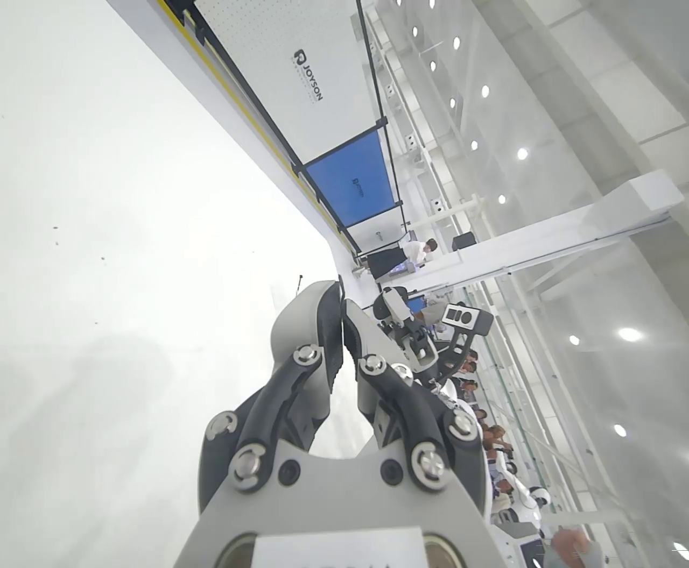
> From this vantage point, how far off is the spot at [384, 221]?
3256 millimeters
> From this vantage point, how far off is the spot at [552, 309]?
3334 millimeters
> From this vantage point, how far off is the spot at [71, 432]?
137 millimeters
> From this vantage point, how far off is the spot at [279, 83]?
1742 millimeters
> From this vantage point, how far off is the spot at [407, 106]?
4324 millimeters
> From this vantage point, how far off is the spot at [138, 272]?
208 millimeters
